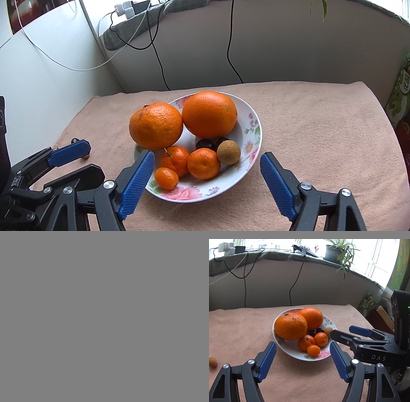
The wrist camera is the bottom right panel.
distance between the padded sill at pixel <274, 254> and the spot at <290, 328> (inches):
13.4
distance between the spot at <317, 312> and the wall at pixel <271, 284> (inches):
11.0
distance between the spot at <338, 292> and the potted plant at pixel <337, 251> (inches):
10.7
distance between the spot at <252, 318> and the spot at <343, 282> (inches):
21.7
